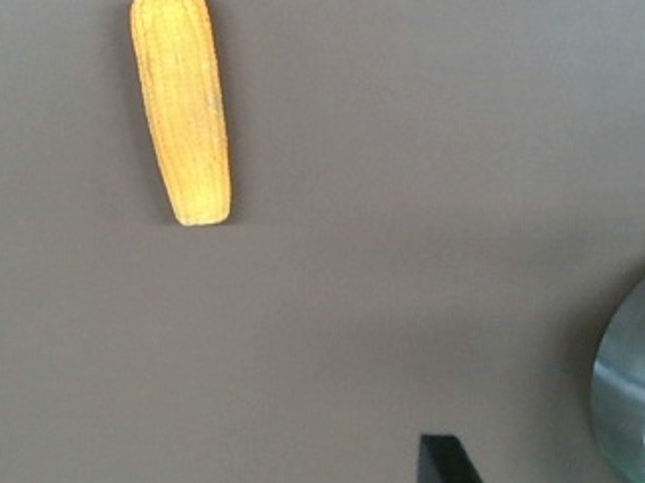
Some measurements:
Query: is the camera less than 28 cm away from the spot at pixel [518, 192]
1) Yes
2) No
Result: 2) No
Query: Depth to the spot at pixel [24, 396], please.
1) 147.5 cm
2) 55.1 cm
3) 90.1 cm
Result: 2) 55.1 cm
Query: Measure the straight-line distance from the spot at pixel [518, 192] to the spot at pixel [412, 100].
1) 14.4 cm
2) 20.4 cm
3) 7.2 cm
4) 10.1 cm
Result: 4) 10.1 cm
Query: Camera-to-spot at pixel [412, 100] range?
1) 53.4 cm
2) 103.7 cm
3) 201.3 cm
4) 27.5 cm
Result: 1) 53.4 cm
Query: Give an estimate of the distance between the spot at pixel [286, 56] and the spot at pixel [600, 240].
1) 26.2 cm
2) 52.6 cm
Result: 1) 26.2 cm
Query: Give me the depth of the spot at pixel [286, 56].
1) 28.1 cm
2) 51.6 cm
Result: 2) 51.6 cm
Query: Estimate the real-world distance between the spot at pixel [24, 396] and the spot at pixel [304, 244].
1) 23.0 cm
2) 10.7 cm
Result: 1) 23.0 cm
